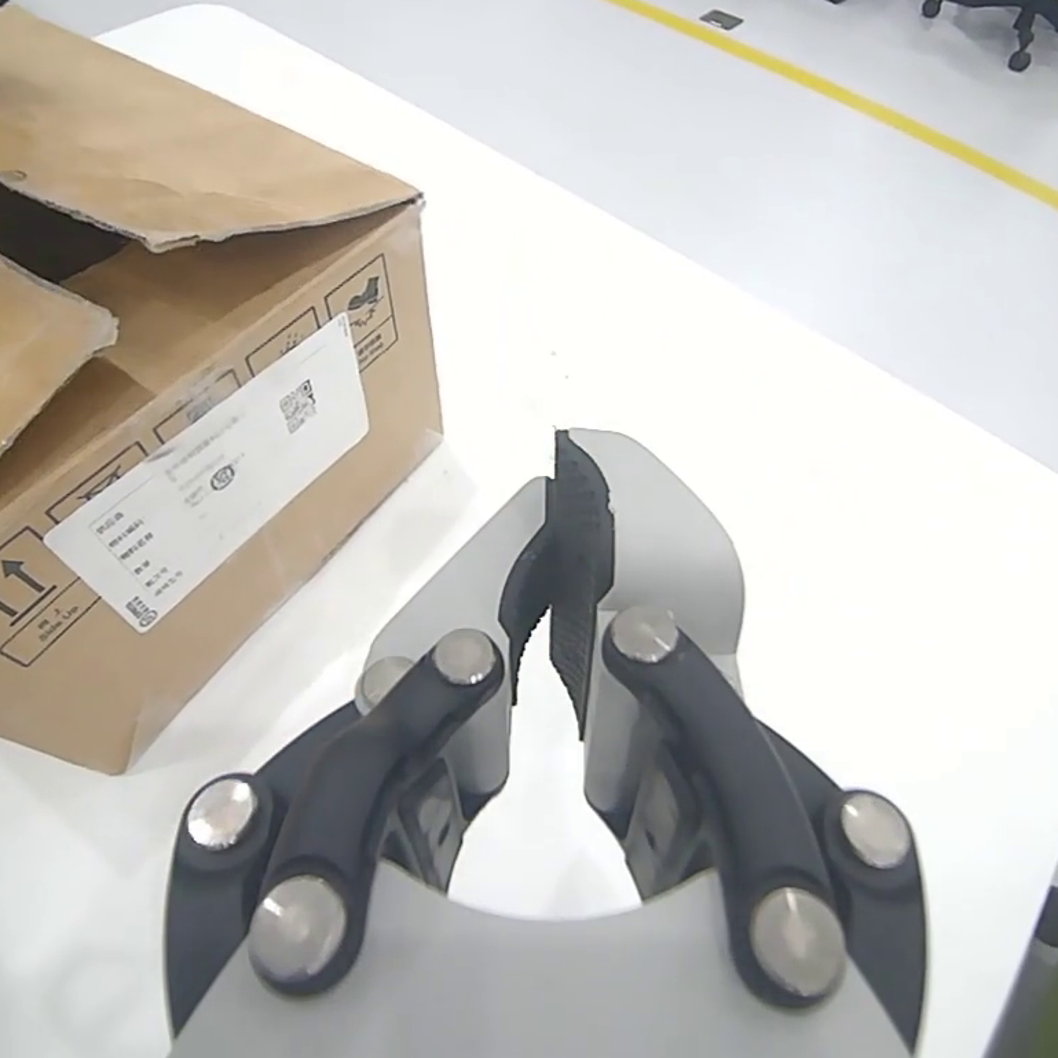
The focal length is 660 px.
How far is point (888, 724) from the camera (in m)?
0.325
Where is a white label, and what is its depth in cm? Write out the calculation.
Position in the image: (175, 515)
Endpoints: (90, 586), (359, 380)
Size in pixels = √((359 − 90)² + (586 − 380)²) = 339 px
True size ≈ 12.6 cm
Depth = focal length × true size / size in pixels = 660 × 12.6 / 339 = 24.5 cm
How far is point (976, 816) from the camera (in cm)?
30.5
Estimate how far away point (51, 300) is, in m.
0.204
